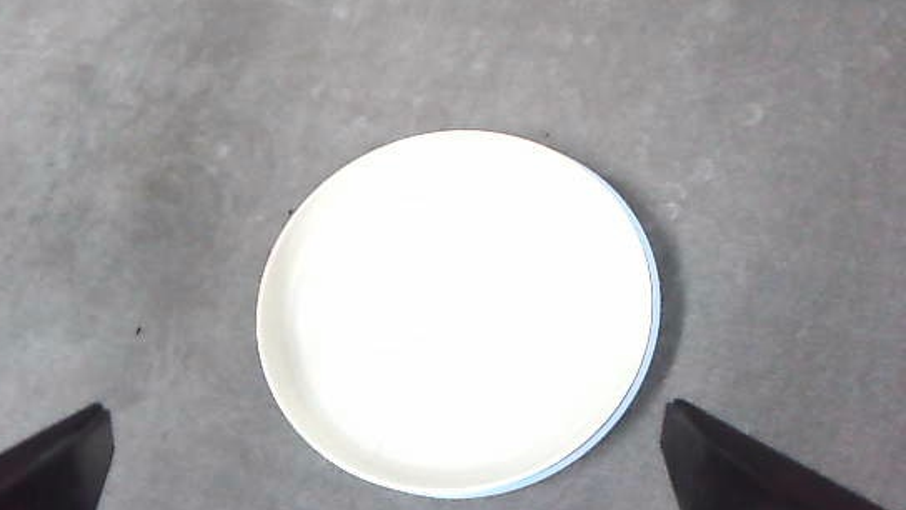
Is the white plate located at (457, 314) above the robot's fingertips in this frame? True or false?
True
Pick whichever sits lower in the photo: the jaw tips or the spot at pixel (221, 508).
The spot at pixel (221, 508)
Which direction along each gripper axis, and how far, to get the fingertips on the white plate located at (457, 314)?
38 millimeters to the right, 111 millimeters down, 263 millimeters forward
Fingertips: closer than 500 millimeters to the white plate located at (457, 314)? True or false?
True
